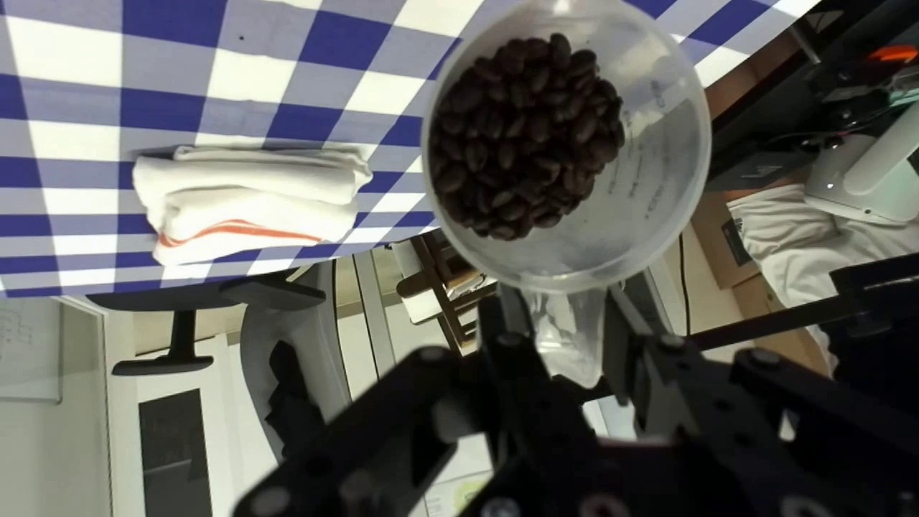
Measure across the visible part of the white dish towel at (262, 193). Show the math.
Real size: about 15.7 cm
Edge pixels: (147, 210), (371, 178)
Size in pixels = sqrt((371 - 147)^2 + (210 - 178)^2) = 226 px
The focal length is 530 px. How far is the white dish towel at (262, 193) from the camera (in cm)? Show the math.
Depth = focal length * real size / size in pixels = 530 * 15.7 / 226 = 36.8 cm
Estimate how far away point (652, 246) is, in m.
0.173
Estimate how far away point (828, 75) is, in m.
0.419
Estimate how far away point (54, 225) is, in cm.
38.1
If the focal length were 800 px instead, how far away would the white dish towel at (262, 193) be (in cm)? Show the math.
Depth = focal length * real size / size in pixels = 800 * 15.7 / 226 = 55.6 cm
